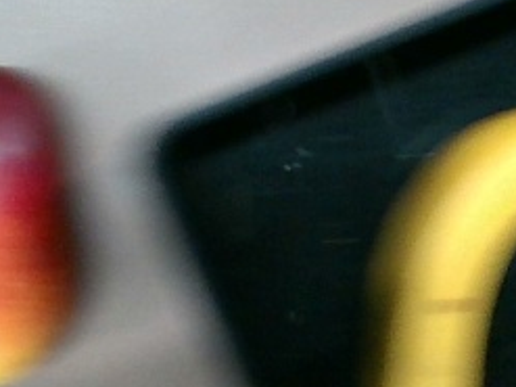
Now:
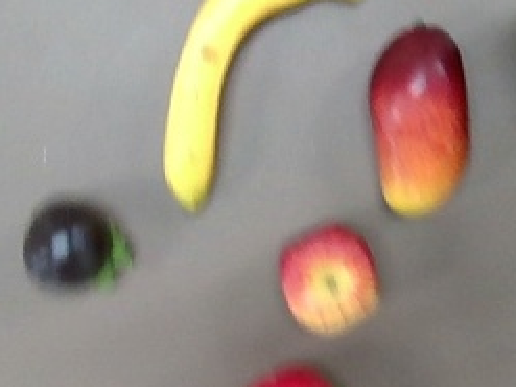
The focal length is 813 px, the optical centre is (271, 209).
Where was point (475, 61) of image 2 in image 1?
[113, 120]
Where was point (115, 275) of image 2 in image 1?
out of view
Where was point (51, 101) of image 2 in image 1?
out of view
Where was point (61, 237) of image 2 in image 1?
out of view
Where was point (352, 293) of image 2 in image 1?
out of view
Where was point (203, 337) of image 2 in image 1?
out of view
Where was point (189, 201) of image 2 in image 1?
out of view
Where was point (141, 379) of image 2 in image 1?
out of view
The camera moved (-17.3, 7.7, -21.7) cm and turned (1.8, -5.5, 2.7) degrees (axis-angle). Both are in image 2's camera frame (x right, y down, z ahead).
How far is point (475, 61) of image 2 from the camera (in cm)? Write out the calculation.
In image 1: (113, 120)
Lens distortion: small
Corrected for the turn = (113, 120) rotated by (-1.8, 5.5, -2.7) degrees = (190, 152)
Disparity in x = 190 - 475 = -285 px
Pixels from centre = 190 - 271 = -81 px
Depth = (focal length * move right - pixels from centre * move ahead) / disparity = (813 * (-17.3) - (-81) * (-21.7)) / (-285) = (-14064.9 - 1757.7) / (-285) = -15822.6 / (-285) = 55.5 cm
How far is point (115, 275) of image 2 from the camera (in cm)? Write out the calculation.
In image 1: out of view, so can't triangulate
Depth: about 57.4 cm
